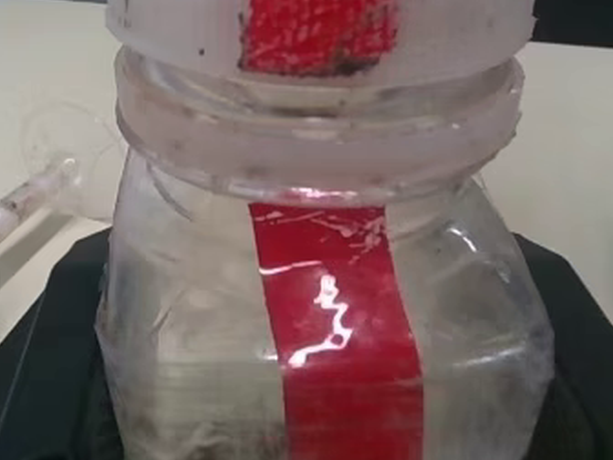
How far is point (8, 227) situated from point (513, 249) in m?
0.288

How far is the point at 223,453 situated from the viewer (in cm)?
6.3

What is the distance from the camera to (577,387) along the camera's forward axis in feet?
0.213

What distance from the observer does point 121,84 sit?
65 millimetres

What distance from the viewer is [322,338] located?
6.0cm

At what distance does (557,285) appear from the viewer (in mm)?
76

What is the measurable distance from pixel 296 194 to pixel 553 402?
0.029 metres

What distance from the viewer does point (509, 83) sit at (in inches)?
2.55

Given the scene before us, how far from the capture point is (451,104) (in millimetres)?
62

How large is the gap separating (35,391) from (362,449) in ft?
0.093

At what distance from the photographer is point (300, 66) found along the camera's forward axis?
57mm

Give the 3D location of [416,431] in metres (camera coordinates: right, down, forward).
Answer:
(0.009, 0.017, 0.063)

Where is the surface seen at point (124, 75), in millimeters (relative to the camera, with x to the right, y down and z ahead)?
(-16, -14, 64)

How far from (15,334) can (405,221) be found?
39mm

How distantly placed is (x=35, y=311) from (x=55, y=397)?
0.013 m

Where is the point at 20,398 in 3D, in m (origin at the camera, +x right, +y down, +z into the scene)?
(-0.025, 0.015, 0.061)

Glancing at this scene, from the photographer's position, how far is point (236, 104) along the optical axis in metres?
0.059
